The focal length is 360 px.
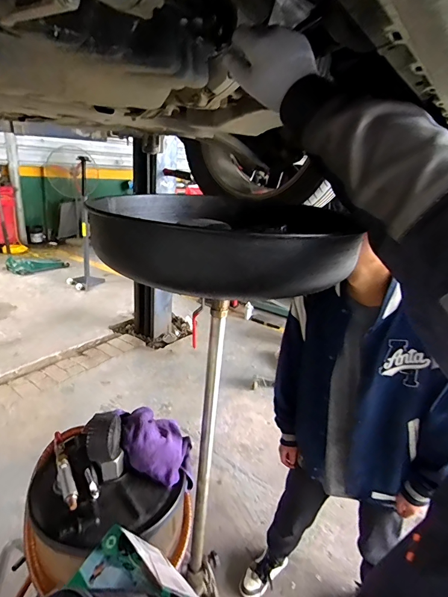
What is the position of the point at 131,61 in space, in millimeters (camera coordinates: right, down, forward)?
(-114, -294, 442)

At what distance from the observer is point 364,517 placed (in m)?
1.255

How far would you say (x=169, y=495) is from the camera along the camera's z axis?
0.592m

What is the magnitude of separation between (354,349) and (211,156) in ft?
3.047

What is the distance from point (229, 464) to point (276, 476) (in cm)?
27.5

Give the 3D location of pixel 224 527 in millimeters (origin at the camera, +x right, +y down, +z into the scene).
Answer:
(4, 1077, 1679)

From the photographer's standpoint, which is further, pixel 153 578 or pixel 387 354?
pixel 387 354

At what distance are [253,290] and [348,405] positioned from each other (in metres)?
0.719

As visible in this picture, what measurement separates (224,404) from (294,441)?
5.027ft

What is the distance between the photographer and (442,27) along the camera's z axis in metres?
0.193

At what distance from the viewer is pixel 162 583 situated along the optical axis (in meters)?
0.290

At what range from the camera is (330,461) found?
1052mm

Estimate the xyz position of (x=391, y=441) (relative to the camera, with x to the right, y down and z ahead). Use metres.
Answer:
(0.445, 0.380, 0.950)

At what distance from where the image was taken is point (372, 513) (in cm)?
123.6

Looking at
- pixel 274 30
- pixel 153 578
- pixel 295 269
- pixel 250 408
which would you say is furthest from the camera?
pixel 250 408

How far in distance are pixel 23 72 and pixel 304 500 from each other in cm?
135.0

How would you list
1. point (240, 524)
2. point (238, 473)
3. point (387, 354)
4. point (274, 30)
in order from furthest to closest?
point (238, 473) > point (240, 524) > point (387, 354) > point (274, 30)

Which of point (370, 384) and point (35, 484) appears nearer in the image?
point (35, 484)

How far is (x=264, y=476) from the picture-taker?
201.4 cm

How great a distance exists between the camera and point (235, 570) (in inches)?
58.47

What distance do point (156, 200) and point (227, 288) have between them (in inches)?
13.77

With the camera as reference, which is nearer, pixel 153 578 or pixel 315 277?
pixel 153 578

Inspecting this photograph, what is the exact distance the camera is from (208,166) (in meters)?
1.401
